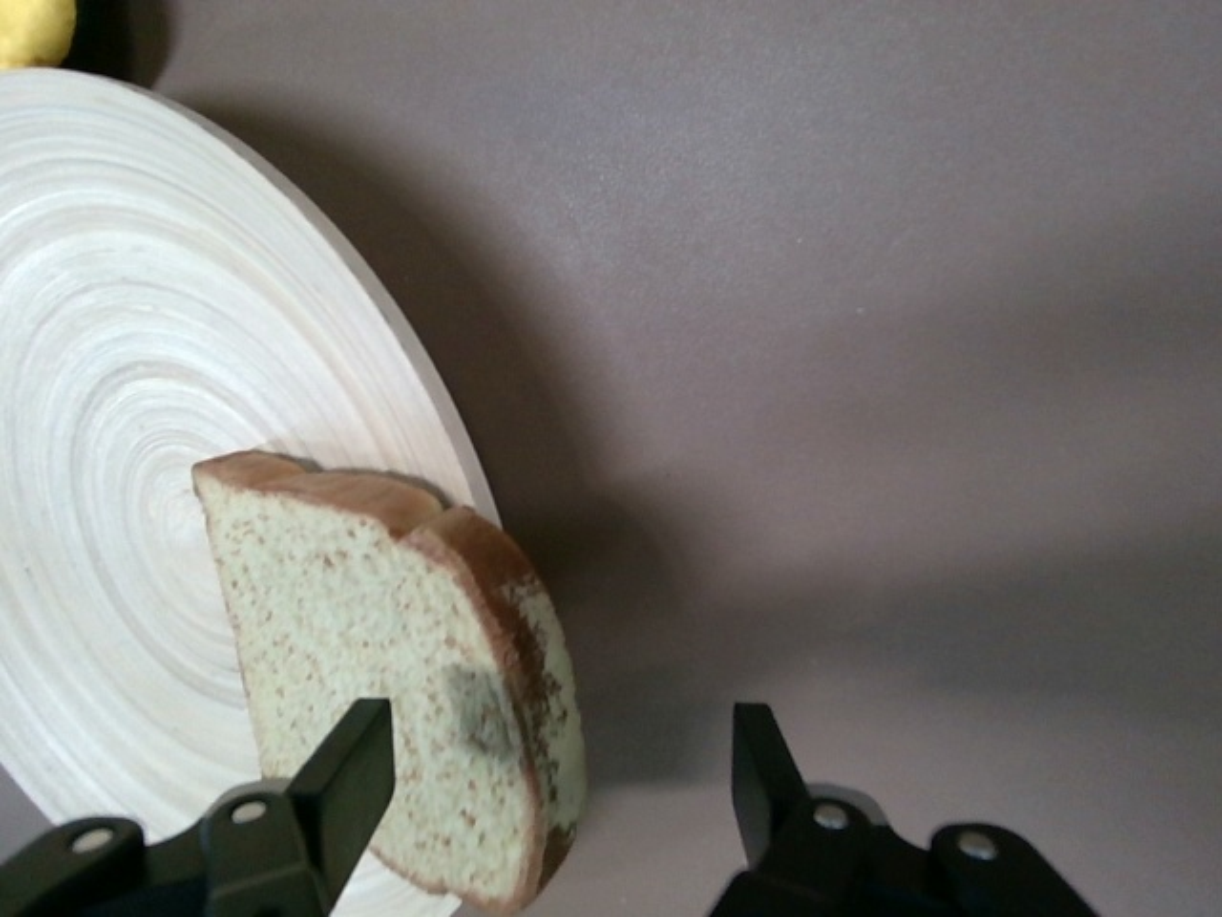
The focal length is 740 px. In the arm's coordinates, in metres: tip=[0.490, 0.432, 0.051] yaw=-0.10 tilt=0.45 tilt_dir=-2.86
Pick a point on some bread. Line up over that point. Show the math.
Bread: at (367, 591)
Going straight down, the gripper lands at: (567, 730)
Offset right in the image ~ -0.055 m
Offset up in the image ~ 0.024 m
Image right, in the arm's axes = (cos(yaw), sin(yaw)) = (cos(-0.10), sin(-0.10)) = (0.995, -0.100)
Image up, in the arm's axes = (-sin(yaw), cos(yaw)) = (0.100, 0.995)
Move = offset right * image right + offset up * image up = -0.055 * (0.995, -0.100) + 0.024 * (0.100, 0.995) = (-0.052, 0.029) m
Target = tip + move = (0.490, 0.432) + (-0.052, 0.029) = (0.438, 0.461) m
Distance to move = sqrt((-0.052)**2 + 0.029**2) = 0.060 m
Lined up before moving (within 0.02 m)? 0.060 >= 0.02, so no
